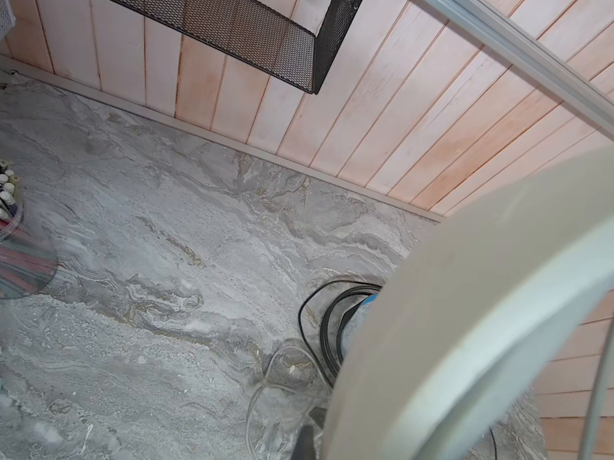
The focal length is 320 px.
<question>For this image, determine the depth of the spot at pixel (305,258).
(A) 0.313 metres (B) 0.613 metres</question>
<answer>(B)</answer>
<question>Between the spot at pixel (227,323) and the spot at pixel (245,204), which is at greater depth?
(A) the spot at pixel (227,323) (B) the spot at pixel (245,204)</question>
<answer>(B)</answer>
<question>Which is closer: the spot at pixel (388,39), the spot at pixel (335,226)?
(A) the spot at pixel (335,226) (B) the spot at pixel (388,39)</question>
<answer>(B)</answer>
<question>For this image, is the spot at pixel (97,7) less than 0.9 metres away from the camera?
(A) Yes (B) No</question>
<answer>(A)</answer>
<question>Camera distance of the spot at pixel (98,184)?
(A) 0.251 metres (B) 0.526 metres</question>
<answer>(B)</answer>
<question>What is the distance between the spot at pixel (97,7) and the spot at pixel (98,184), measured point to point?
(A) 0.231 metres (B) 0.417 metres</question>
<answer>(A)</answer>
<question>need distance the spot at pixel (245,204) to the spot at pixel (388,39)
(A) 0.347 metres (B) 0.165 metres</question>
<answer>(A)</answer>
